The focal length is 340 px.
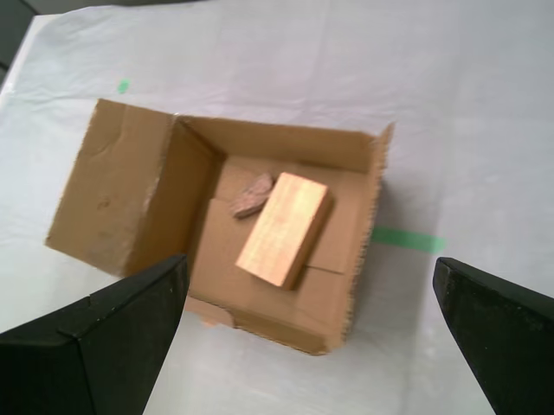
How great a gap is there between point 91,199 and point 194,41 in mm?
364

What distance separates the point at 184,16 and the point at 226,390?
600 millimetres

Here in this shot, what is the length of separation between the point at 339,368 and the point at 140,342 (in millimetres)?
330

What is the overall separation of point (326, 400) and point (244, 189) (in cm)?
26.0

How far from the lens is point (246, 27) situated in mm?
537

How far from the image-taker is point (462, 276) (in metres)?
0.090

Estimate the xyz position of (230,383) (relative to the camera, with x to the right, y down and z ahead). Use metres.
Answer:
(-0.060, 0.205, 0.392)

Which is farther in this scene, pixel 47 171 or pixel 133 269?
pixel 47 171

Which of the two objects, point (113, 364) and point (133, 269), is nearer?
point (113, 364)

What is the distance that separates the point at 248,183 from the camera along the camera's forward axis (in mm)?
453

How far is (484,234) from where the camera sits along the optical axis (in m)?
0.351

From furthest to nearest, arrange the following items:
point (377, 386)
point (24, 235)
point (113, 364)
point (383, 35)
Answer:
point (24, 235)
point (383, 35)
point (377, 386)
point (113, 364)

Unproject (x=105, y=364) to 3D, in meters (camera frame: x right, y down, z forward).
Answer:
(-0.035, 0.031, 0.065)

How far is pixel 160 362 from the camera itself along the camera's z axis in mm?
89

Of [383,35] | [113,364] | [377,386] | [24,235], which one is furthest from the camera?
[24,235]

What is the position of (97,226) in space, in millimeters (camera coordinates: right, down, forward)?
(-186, 17, 336)

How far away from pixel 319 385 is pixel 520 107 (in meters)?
0.383

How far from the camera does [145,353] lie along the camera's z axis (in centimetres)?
8.0

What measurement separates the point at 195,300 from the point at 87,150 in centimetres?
18.6

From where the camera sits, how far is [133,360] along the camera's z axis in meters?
0.075

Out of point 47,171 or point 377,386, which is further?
point 47,171

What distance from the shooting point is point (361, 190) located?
1.304 feet

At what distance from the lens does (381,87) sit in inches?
17.06
